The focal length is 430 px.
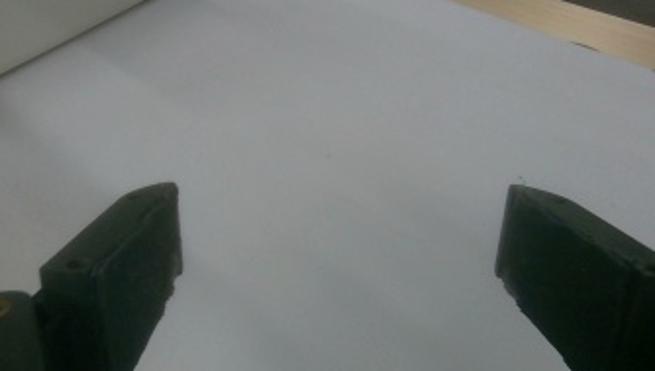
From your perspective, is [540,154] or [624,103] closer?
[540,154]

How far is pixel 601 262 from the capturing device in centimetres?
7.3

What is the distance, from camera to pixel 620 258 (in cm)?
7.0

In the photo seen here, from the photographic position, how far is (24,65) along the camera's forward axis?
31.5 cm

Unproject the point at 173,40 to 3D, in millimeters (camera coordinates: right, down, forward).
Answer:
(-125, -118, 336)

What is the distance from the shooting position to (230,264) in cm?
21.7

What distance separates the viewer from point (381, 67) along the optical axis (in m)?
0.313

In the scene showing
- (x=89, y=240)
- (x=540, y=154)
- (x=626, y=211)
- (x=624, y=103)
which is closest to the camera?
(x=89, y=240)

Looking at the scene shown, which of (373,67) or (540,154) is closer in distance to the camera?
(540,154)

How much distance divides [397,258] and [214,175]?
0.115 metres

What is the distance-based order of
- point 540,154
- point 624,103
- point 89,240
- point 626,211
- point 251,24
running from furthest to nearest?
point 251,24 → point 624,103 → point 540,154 → point 626,211 → point 89,240

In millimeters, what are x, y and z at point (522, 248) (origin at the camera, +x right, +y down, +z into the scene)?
(40, 13, 91)

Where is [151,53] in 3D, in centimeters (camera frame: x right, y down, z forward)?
(-13.8, -10.4, 32.5)

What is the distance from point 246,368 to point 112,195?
0.424 ft

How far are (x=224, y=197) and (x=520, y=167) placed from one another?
17.3cm

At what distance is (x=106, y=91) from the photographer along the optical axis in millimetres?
298

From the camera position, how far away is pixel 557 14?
39.4 cm

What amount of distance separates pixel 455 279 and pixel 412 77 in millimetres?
155

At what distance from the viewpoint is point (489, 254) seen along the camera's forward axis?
0.222m

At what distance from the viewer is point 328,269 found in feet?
0.709

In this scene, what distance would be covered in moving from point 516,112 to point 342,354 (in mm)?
193

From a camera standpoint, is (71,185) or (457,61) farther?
(457,61)
